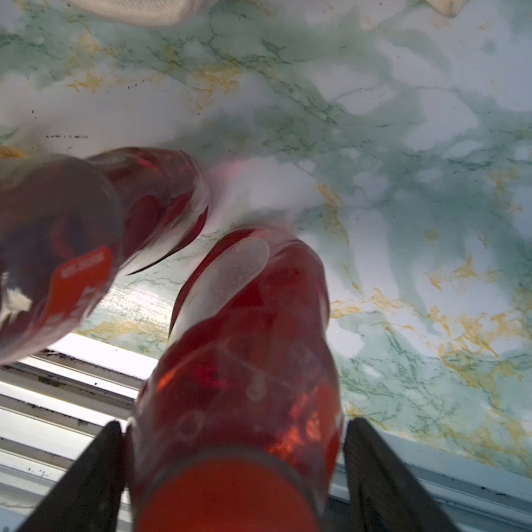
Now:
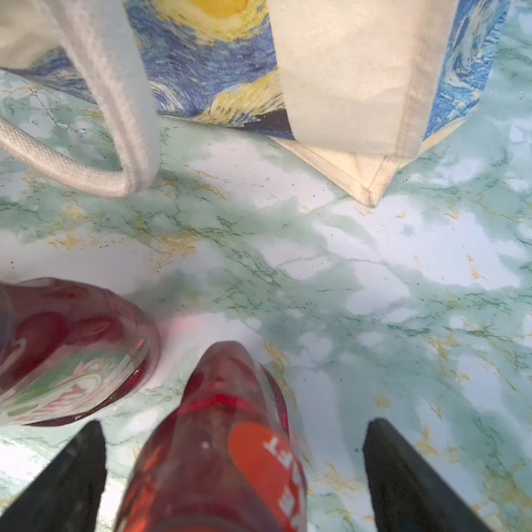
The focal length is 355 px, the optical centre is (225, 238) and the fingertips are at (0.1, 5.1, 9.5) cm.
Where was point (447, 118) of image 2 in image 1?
out of view
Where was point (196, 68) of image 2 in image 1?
out of view
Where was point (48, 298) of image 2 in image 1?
[131, 176]
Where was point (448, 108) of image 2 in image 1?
out of view
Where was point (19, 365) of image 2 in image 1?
[131, 252]
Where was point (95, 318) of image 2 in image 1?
[179, 189]
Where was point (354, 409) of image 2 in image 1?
[403, 243]
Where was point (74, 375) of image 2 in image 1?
[161, 241]
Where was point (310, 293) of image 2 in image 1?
[368, 129]
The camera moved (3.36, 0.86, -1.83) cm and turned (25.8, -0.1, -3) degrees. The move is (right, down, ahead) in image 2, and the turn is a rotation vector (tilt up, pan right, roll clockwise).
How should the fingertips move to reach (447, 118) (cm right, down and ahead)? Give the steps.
Match in image 1: out of view, so can't triangulate
Estimated depth ≈ 21.1 cm
Right of the camera ≈ 13.1 cm
Down from the camera ≈ -6.7 cm
From the fingertips = (right, down, depth) - fingertips = (13.1, -6.7, 21.1) - (0.1, 5.1, 9.5) = (13.0, -11.8, 11.6) cm
Is that point where the fingertips would close? no
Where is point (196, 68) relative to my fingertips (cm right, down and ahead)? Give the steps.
Match in image 1: out of view, so can't triangulate
Estimated depth ≈ 17.6 cm
Right of the camera ≈ -1.5 cm
Down from the camera ≈ -7.9 cm
From the fingertips = (right, down, depth) - fingertips = (-1.5, -7.9, 17.6) - (0.1, 5.1, 9.5) = (-1.6, -13.0, 8.1) cm
Is that point where the fingertips would close? no
